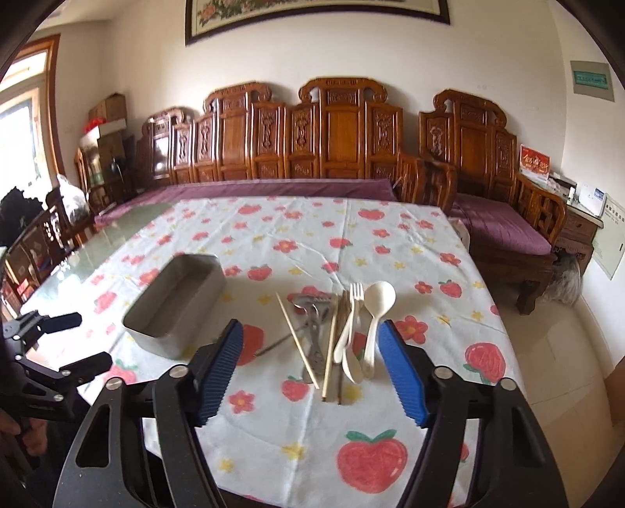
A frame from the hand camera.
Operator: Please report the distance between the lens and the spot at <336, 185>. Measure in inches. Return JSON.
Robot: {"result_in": 49}
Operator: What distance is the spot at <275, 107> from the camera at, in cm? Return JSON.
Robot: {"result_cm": 124}
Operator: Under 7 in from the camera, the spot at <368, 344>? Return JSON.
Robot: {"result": false}
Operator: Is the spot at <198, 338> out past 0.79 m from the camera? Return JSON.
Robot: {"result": false}
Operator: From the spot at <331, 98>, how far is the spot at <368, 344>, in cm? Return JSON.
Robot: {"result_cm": 137}
